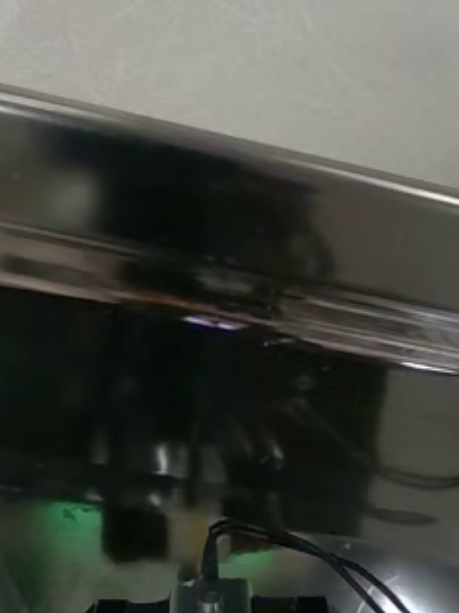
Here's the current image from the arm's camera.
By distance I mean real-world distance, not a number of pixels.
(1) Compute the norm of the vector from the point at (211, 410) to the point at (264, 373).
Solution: Around 9mm.
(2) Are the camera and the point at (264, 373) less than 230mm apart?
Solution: Yep.
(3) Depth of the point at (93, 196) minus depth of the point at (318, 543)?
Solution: Around -52mm.
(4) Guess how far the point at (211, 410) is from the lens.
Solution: Around 112mm.
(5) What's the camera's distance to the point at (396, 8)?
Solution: Around 96mm.
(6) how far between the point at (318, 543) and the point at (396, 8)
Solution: Around 79mm.
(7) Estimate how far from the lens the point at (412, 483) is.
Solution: Around 120mm.
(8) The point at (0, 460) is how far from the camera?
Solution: Around 112mm.
